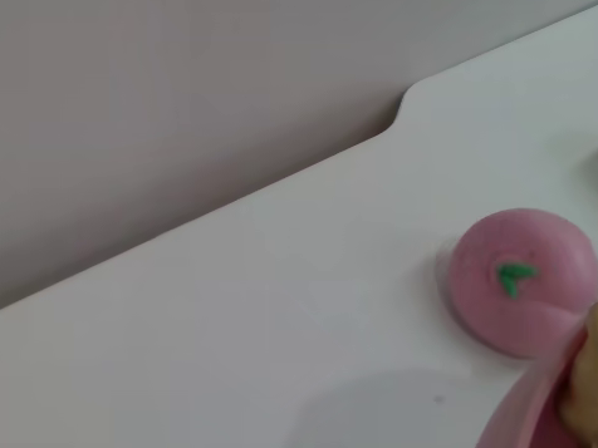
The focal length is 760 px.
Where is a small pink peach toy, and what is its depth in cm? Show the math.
Position in the image: (525, 281)
Opposite edges: (470, 330), (575, 225)
Size in pixels = √((575 − 470)² + (330 − 225)²) = 148 px
Physical size ≈ 6.5 cm
Depth = focal length × physical size ÷ size in pixels = 760 × 6.5 ÷ 148 = 33.4 cm
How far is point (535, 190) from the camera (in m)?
0.429
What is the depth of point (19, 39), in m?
0.273
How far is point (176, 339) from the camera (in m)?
0.320
